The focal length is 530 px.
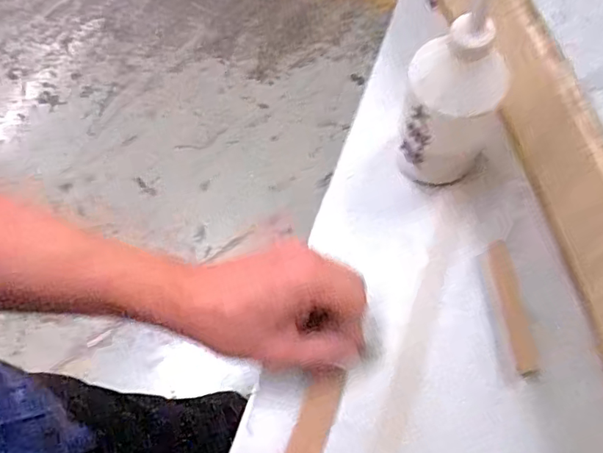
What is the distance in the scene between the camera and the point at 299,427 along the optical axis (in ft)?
1.305

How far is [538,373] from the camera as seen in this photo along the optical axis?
39.5 cm

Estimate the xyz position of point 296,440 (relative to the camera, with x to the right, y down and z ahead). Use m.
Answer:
(-0.004, 0.159, 0.394)

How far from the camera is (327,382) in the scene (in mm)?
407

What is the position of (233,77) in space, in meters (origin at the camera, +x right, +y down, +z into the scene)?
(-0.208, -0.452, 1.611)

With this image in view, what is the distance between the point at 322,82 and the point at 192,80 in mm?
391

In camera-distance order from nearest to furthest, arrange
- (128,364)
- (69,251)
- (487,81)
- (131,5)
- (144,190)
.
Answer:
(69,251) → (487,81) → (128,364) → (144,190) → (131,5)

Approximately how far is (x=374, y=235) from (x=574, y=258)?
157 millimetres

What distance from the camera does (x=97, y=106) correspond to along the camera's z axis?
1.613m

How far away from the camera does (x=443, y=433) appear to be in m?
0.401

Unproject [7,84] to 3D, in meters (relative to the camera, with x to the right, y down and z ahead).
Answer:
(-0.919, -0.442, 1.657)

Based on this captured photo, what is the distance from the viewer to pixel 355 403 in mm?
417

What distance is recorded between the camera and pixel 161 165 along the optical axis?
4.987 feet

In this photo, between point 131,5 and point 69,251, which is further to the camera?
point 131,5

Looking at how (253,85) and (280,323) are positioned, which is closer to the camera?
(280,323)

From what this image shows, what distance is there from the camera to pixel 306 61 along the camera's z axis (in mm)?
1608

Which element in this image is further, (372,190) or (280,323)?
(372,190)

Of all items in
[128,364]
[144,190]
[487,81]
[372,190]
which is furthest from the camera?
[144,190]

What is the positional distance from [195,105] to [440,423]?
1.352m

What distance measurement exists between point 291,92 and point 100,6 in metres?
0.730

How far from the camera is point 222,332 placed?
0.347 metres

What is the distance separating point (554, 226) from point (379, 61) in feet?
0.753

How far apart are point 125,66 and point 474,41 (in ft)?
5.205
